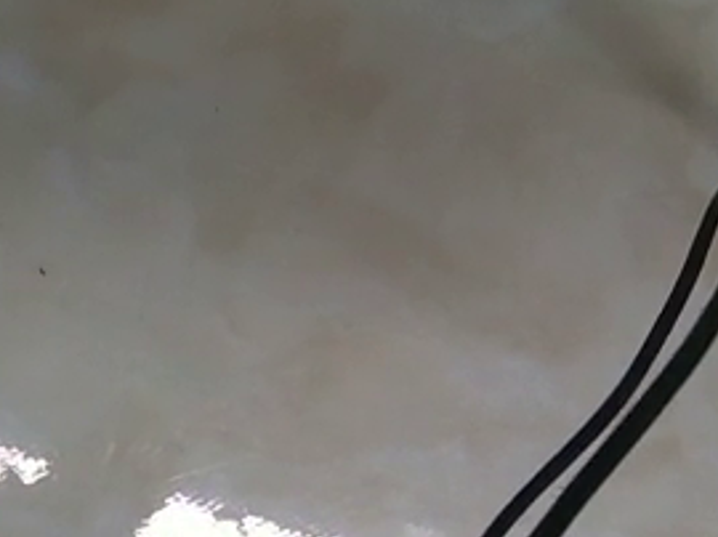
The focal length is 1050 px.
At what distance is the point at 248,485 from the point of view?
165 mm

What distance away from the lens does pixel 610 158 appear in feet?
0.520

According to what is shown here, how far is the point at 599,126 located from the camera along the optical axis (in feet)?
0.518

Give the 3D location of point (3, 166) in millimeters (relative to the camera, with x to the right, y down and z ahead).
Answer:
(-52, -15, 156)

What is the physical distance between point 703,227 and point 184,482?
0.090 m

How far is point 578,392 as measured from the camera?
164mm

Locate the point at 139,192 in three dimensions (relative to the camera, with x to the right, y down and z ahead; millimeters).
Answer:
(-32, -11, 157)

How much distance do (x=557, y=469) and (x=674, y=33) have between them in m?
0.069

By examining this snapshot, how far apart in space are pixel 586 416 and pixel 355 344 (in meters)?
0.039

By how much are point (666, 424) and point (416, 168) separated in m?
0.057

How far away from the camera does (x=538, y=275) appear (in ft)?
0.529

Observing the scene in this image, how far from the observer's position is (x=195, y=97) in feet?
0.509

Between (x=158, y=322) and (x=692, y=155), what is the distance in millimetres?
85

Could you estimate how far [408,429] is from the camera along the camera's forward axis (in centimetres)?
16.4

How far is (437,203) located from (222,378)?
0.043m

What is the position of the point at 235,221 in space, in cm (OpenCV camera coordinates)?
(-1.8, -0.7, 15.8)

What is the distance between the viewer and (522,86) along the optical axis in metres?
0.157

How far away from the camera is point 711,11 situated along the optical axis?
15.6 cm
